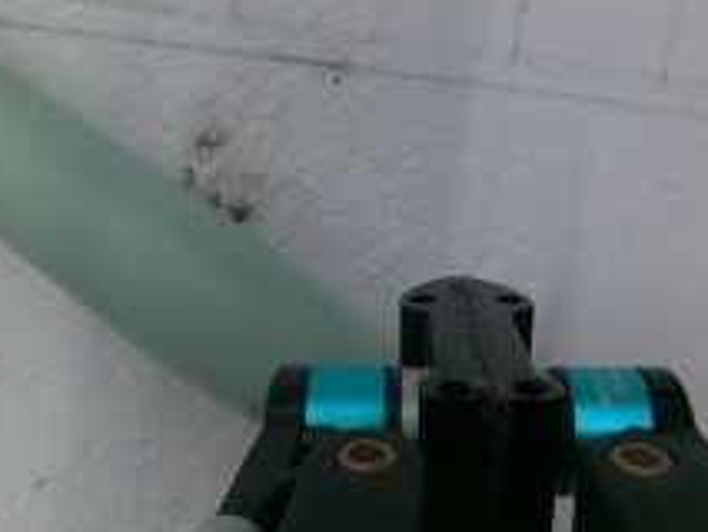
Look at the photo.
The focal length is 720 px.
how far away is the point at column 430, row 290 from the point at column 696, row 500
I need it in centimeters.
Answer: About 4.3 cm, straight-line.
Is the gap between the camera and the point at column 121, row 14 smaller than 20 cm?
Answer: Yep.
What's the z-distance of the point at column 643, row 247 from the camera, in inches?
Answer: Its depth is about 4.6 in.
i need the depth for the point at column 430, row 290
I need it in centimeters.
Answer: Estimated at 9.4 cm.
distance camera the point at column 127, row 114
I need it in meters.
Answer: Its depth is about 0.130 m.
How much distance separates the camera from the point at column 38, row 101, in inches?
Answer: 4.9 in or so.
